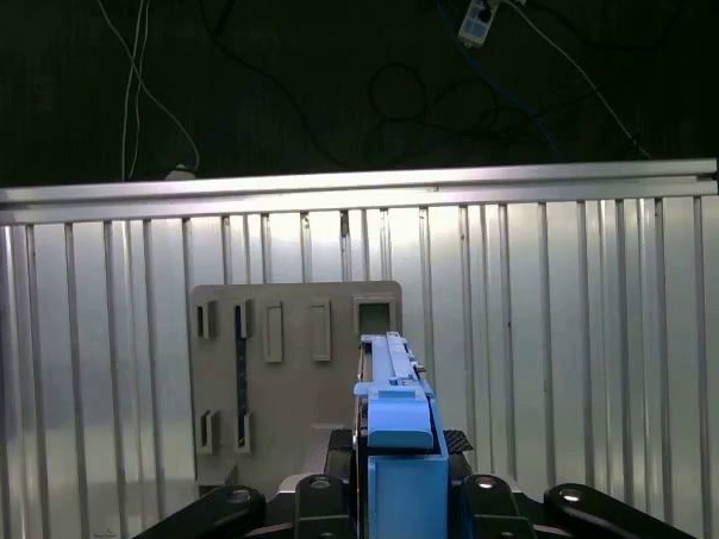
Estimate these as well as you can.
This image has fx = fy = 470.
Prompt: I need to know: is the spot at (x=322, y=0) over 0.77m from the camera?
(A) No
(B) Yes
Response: B

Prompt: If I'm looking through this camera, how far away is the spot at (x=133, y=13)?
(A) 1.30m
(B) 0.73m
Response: A

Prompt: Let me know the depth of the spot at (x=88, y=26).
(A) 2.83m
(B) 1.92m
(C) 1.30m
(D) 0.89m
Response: C

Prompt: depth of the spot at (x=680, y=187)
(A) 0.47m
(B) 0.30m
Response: A

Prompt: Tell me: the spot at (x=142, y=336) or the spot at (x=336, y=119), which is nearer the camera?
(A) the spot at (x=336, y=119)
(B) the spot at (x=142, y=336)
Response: B

